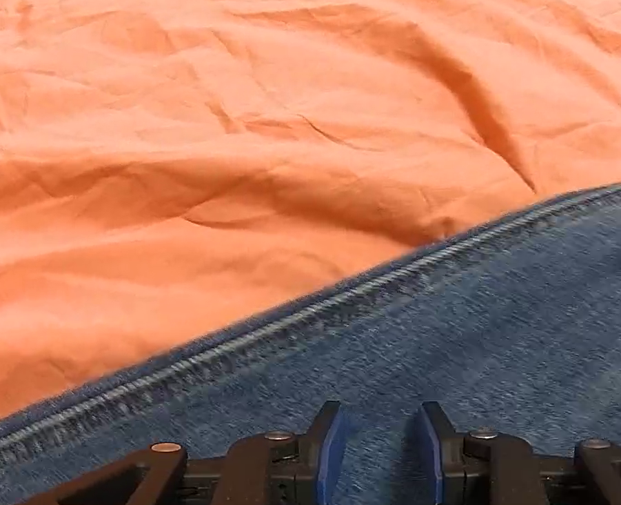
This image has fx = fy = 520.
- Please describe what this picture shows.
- A black two-fingered gripper with blue inner pads is positioned over blue denim fabric with a stitched seam, which lies on a wrinkled orange cloth.
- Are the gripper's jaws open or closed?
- Open
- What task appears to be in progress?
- Possibly handling a denim garment
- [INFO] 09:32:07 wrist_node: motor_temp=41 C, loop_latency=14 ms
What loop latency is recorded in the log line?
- 14 ms
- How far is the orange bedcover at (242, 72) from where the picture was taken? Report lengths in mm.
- I'd say 252 mm.
